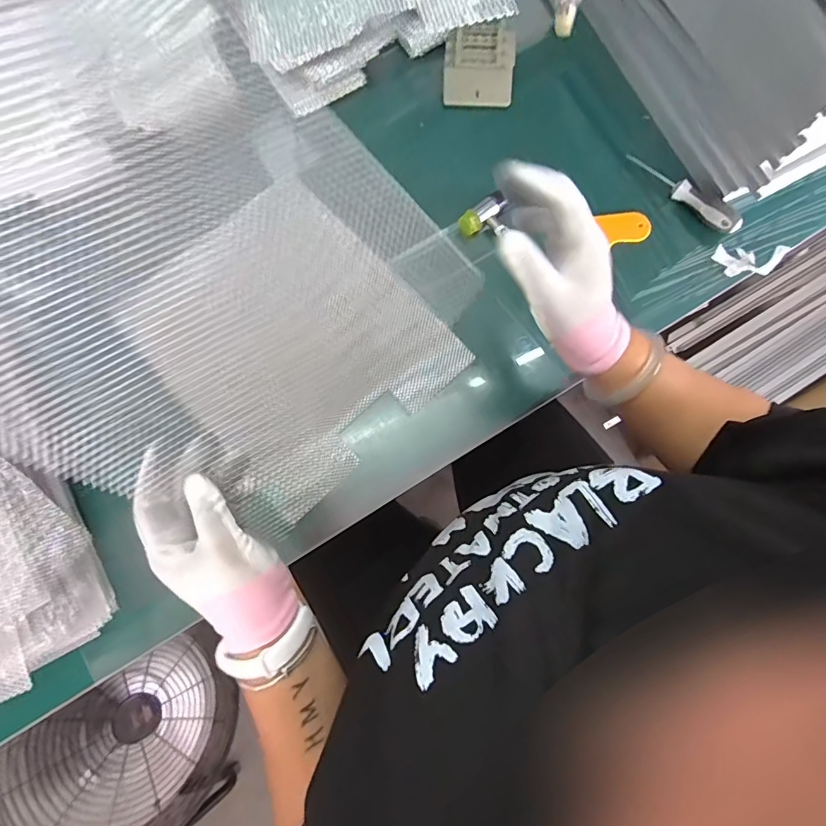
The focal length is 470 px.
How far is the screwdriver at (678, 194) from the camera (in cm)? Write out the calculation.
Opposite edges: (625, 155), (739, 228)
Actual span across the view ≈ 16.5 cm
Span in pixels = √((739 - 625)² + (228 - 155)²) = 135 px
Depth = focal length · actual span / span in pixels = 470 · 16.5 / 135 = 57.4 cm
